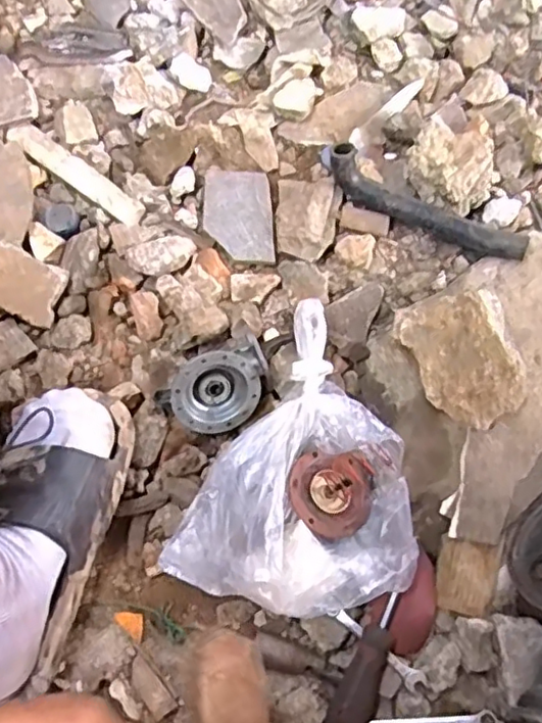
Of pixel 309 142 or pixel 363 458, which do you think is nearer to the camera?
pixel 363 458

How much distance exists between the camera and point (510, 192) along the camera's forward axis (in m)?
0.681

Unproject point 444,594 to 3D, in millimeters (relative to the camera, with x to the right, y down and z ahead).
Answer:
(149, 201, 551)

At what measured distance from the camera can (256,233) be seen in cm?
65.0

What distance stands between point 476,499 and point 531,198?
1.061ft

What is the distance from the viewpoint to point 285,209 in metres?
0.653

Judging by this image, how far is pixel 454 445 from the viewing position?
0.582m

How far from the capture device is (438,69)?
27.90 inches

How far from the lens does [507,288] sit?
628 mm

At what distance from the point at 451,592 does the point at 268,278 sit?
1.091 ft

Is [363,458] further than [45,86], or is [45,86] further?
[45,86]

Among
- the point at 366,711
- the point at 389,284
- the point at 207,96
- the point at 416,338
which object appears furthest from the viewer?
the point at 207,96

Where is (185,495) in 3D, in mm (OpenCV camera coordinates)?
(-79, 123, 588)

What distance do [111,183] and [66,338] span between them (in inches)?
6.73

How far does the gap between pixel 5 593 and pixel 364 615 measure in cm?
29.3

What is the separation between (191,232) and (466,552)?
399 mm

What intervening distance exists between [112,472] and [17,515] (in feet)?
0.289

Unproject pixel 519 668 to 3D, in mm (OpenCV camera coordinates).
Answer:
(201, 249, 519)

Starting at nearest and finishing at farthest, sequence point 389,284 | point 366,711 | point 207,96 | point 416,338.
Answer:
point 366,711 → point 416,338 → point 389,284 → point 207,96

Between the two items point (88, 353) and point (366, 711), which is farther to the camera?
point (88, 353)

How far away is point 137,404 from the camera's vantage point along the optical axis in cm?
59.5

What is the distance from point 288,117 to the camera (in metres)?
0.688

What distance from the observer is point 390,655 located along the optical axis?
523mm
